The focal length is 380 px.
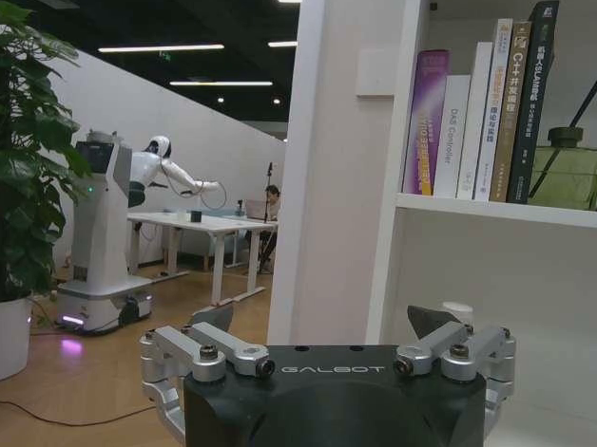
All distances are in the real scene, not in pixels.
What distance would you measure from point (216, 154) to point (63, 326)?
343.8 centimetres

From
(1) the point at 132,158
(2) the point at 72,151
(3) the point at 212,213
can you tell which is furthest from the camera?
(3) the point at 212,213

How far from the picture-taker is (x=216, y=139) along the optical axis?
5.454 m

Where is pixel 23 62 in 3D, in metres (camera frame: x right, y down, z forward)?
(-1.328, -0.780, 1.803)

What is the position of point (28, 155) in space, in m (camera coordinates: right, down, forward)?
(-1.259, -0.319, 1.733)

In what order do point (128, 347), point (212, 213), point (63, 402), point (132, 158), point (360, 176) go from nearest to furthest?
1. point (360, 176)
2. point (63, 402)
3. point (128, 347)
4. point (132, 158)
5. point (212, 213)

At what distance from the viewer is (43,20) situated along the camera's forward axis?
19.723 feet

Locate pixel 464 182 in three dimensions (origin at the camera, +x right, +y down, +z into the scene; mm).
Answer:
(226, -56, 506)

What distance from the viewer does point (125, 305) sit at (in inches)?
103.85

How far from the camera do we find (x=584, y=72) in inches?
23.94

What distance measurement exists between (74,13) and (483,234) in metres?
7.659

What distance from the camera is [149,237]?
14.334 feet

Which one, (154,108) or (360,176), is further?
(154,108)

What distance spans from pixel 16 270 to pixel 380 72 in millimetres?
1952

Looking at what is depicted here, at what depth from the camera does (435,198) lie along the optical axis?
0.473 m

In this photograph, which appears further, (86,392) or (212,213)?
(212,213)

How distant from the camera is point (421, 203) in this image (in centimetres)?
47.8

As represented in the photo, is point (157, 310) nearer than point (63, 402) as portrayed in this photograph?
No

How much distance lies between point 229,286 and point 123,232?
1.677m

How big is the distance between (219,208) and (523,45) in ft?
15.160

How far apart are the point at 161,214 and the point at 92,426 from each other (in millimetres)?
2570

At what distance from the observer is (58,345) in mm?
2297

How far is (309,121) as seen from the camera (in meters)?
0.772
